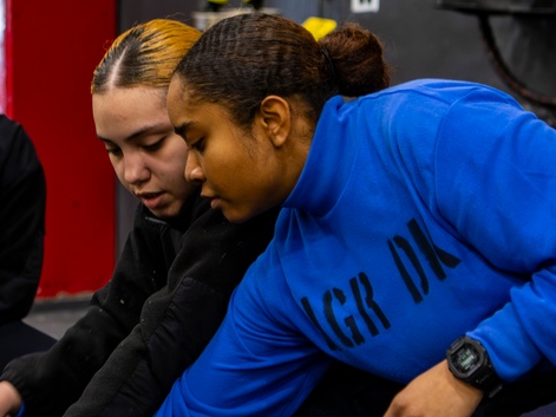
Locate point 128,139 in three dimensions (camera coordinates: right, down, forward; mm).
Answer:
(-221, -101, 1688)

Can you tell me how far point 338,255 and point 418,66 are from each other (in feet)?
7.97

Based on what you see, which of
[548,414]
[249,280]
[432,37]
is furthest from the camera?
[432,37]

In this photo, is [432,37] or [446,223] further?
[432,37]

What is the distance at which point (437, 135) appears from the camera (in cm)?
138

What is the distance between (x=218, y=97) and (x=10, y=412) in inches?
25.3

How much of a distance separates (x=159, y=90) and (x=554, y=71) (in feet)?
6.88

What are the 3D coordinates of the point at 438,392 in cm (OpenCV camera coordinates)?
(19, 22, 134)

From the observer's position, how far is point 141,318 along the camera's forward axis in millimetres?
1711

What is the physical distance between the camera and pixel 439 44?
12.4ft

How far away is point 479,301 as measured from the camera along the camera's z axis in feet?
4.61

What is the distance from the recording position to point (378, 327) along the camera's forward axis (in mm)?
1453

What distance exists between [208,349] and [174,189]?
26 cm

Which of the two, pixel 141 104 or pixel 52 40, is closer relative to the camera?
pixel 141 104

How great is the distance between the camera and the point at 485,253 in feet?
4.52

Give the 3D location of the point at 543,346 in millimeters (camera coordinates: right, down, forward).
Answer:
(300, 157, 1303)

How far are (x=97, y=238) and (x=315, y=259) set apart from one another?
3.08m

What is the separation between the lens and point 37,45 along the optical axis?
4241 mm

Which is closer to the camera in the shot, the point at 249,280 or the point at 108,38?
the point at 249,280

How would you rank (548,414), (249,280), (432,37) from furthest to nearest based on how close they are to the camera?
(432,37) > (249,280) > (548,414)

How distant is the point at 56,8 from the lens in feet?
14.1

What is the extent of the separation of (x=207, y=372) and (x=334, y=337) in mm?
207

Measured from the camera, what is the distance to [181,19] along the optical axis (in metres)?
2.01
